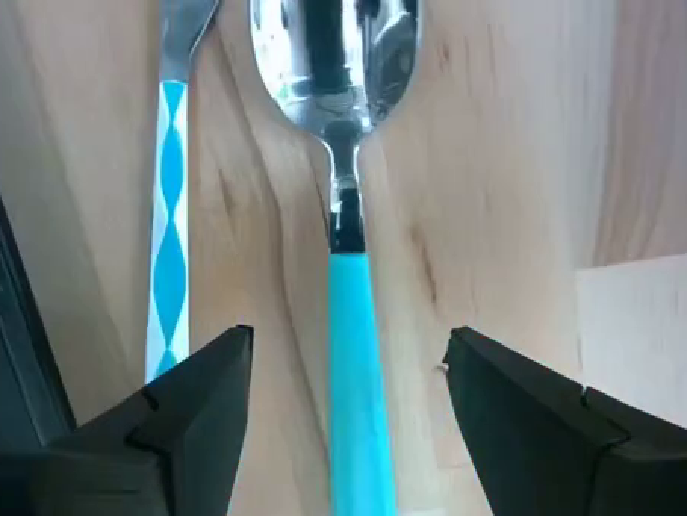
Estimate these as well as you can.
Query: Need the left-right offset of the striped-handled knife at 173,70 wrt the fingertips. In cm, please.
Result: left 4.6 centimetres
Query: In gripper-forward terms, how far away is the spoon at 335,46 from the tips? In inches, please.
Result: 1.5 inches
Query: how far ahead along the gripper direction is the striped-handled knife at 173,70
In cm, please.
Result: 3.9 centimetres
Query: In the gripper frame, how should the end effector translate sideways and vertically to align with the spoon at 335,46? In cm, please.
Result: left 0.5 centimetres, up 6.6 centimetres
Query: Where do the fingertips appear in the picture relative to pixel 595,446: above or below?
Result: above
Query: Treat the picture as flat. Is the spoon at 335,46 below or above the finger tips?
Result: above
